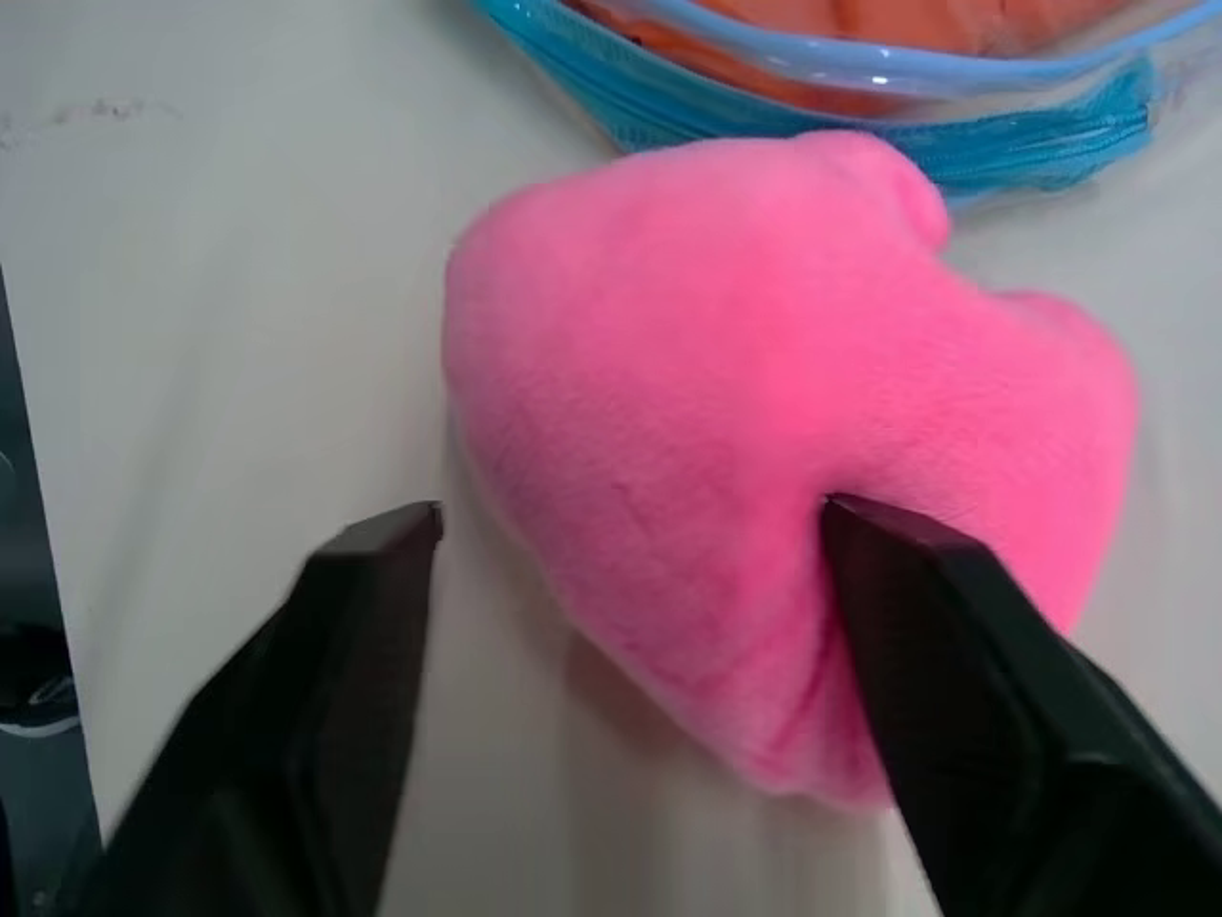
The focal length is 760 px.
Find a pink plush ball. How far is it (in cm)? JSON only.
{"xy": [707, 339], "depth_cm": 8.8}
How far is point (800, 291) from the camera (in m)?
0.091
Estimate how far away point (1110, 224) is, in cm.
15.2
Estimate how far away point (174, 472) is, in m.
0.149
